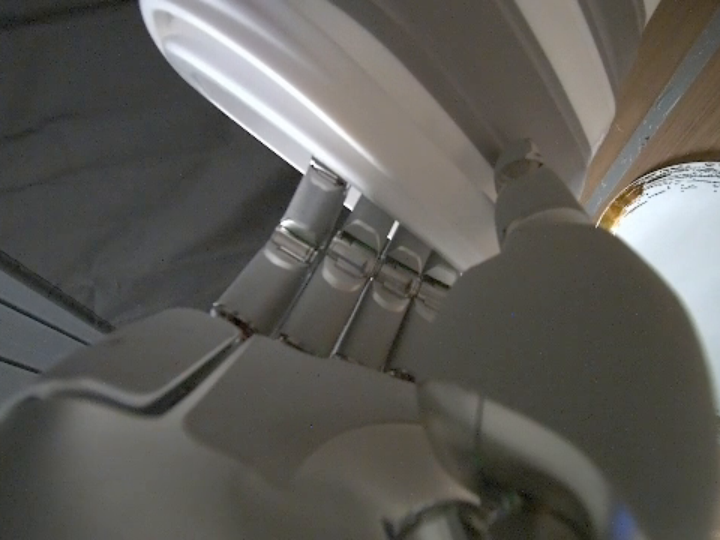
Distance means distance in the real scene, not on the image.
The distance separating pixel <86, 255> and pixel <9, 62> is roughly 27.7 centimeters.
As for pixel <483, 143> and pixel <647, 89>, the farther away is pixel <647, 89>.
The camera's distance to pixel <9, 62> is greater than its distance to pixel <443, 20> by 30.2 centimeters.
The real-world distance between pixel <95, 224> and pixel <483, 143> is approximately 62.8 centimeters.
